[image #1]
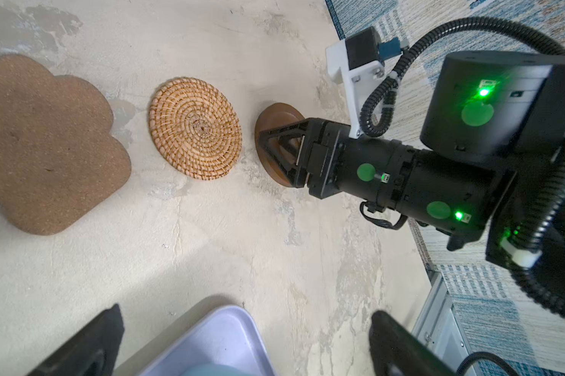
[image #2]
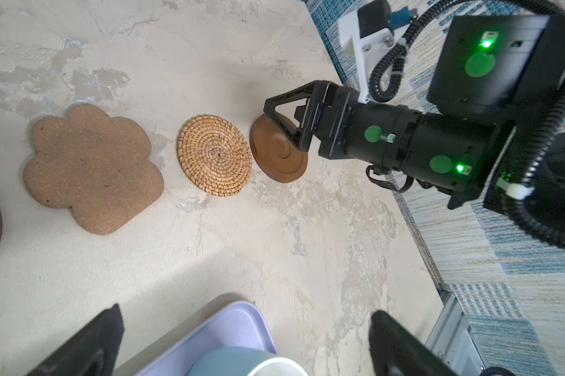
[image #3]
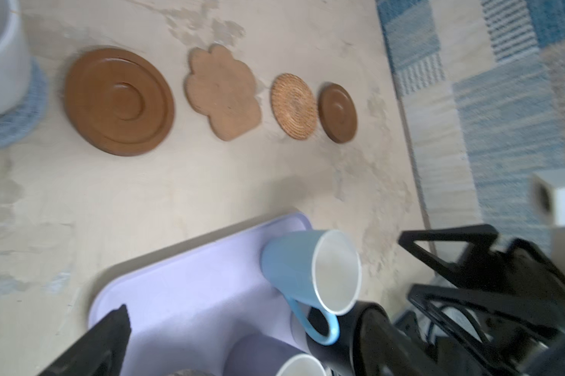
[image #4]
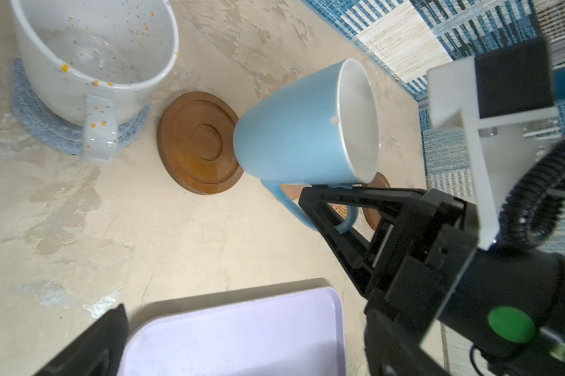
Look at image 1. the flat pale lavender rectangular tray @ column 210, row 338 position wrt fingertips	left: 0.030 metres, down: 0.138 metres and forward: 0.086 metres
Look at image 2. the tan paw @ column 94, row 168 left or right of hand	left
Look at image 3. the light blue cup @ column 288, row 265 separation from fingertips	0.209 metres
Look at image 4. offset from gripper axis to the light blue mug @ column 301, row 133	right: 0.040 metres and up: 0.036 metres
